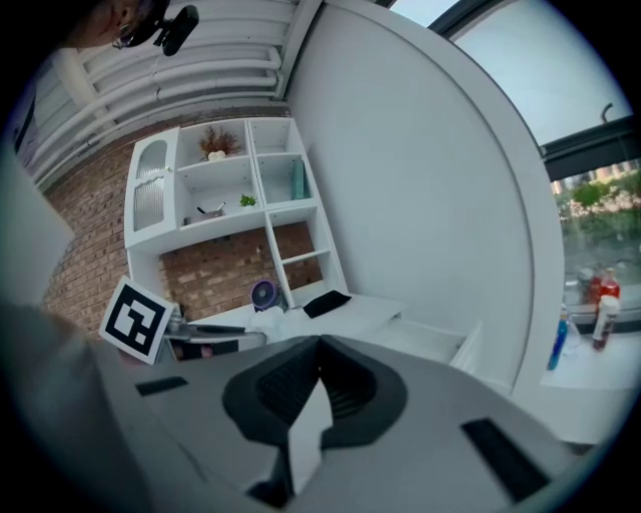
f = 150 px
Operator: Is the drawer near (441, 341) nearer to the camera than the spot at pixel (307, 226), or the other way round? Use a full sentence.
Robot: Comparing how far the spot at pixel (307, 226) and the drawer near (441, 341) are from the camera, the nearer is the drawer near (441, 341).
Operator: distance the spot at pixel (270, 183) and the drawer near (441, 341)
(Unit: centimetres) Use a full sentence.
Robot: From the spot at pixel (270, 183) to the drawer near (441, 341) it is 111.9 centimetres.
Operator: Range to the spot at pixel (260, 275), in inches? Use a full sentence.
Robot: The range from the camera to the spot at pixel (260, 275) is 35.7 inches.
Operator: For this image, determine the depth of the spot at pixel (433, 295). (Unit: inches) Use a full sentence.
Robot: The range from the camera to the spot at pixel (433, 295) is 19.5 inches.
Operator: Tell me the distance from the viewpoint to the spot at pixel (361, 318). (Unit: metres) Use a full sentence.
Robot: The distance from the camera to the spot at pixel (361, 318) is 0.470 metres.
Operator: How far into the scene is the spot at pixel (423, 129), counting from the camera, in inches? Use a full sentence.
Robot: The spot at pixel (423, 129) lies at roughly 14.4 inches from the camera.
